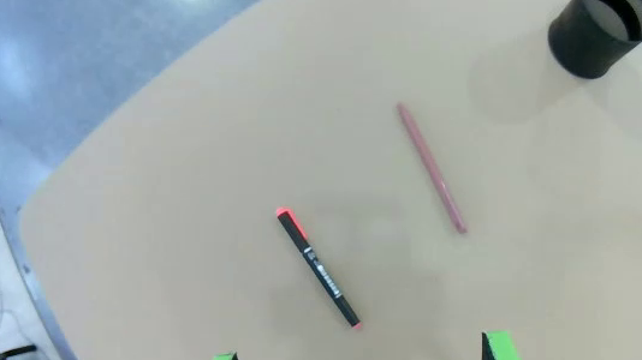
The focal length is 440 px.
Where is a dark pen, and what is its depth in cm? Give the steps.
Position in the image: (319, 268)
Edge pixels: (280, 209), (357, 325)
Apparent size = √((357 − 280)² + (325 − 209)²) = 139 px
True size ≈ 13.3 cm
Depth = focal length × true size / apparent size = 440 × 13.3 / 139 = 42.1 cm
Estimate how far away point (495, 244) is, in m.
0.411
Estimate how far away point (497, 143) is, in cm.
41.5
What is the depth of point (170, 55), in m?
1.459
